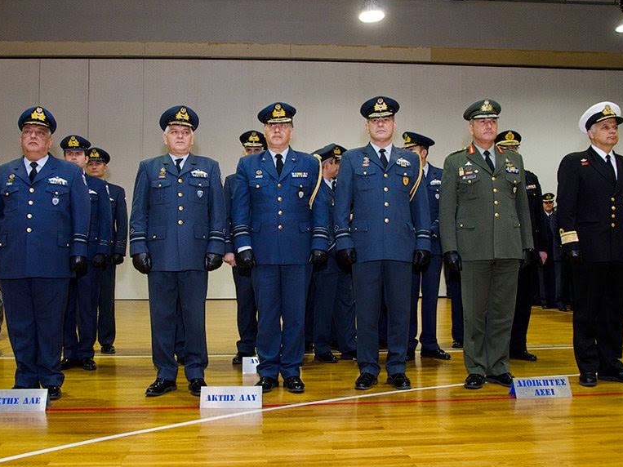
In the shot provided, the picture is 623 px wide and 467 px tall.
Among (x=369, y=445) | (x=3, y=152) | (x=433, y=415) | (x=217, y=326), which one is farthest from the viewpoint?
(x=3, y=152)

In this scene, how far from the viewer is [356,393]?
417 centimetres

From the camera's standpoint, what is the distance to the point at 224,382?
4.66 metres

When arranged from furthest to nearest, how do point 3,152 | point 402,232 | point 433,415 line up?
1. point 3,152
2. point 402,232
3. point 433,415

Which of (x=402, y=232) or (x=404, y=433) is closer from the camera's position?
(x=404, y=433)

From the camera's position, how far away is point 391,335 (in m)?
4.32

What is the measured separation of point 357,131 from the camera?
1280 centimetres

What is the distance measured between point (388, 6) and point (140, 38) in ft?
16.1

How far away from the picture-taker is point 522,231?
177 inches

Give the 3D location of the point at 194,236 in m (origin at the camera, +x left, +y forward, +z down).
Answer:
(0.75, 4.15, 0.02)

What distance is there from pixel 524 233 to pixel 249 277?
2188mm

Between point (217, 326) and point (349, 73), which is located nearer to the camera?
point (217, 326)

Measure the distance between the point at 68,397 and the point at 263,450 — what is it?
1.83m

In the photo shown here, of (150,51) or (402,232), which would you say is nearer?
(402,232)

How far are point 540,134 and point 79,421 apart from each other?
11.8 m

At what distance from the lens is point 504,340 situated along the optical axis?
14.3 feet

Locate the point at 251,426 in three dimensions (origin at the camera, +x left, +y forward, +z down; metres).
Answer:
(0.32, 3.41, 1.02)

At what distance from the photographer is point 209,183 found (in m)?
4.25

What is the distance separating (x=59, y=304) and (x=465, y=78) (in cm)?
1069

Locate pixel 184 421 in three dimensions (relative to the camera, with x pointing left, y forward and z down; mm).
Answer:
(694, 3514, 1025)

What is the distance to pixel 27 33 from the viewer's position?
12228 mm

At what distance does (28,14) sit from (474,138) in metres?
10.7

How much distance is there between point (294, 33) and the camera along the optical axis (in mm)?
12606
